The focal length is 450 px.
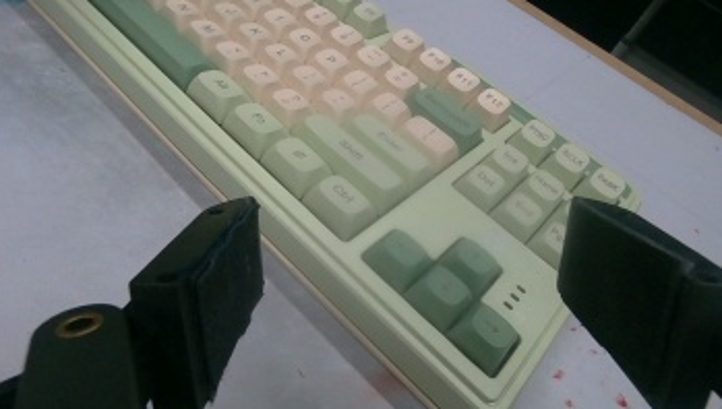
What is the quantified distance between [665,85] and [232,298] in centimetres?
173.8

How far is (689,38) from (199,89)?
1.642 meters

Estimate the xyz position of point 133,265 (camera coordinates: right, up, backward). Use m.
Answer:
(-0.076, -0.021, -0.153)

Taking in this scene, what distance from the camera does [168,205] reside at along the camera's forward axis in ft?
0.567

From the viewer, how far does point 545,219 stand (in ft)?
0.606

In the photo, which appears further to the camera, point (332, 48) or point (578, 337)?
point (332, 48)

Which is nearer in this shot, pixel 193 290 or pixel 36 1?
pixel 193 290

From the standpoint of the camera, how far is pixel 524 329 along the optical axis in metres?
0.151

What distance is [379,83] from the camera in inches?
8.49

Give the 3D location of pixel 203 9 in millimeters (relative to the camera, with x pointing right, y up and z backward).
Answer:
(-76, 95, -221)

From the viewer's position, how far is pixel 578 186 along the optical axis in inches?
8.00

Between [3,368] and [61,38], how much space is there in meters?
0.162

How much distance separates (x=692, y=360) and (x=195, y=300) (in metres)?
0.076

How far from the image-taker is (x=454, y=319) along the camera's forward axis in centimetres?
14.3

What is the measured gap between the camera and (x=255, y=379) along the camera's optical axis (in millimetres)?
139

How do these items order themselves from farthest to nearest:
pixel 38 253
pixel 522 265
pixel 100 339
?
pixel 522 265, pixel 38 253, pixel 100 339

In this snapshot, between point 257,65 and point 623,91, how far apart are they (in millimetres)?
322

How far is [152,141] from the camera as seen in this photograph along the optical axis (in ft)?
0.628

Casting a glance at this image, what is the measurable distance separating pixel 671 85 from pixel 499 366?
5.450ft

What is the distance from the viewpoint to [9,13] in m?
0.220

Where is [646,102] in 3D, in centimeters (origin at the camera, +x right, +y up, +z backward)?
(24.2, 8.7, -37.3)

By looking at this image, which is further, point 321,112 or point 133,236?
point 321,112

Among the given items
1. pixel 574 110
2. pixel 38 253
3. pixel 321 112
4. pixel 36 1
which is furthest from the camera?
pixel 574 110
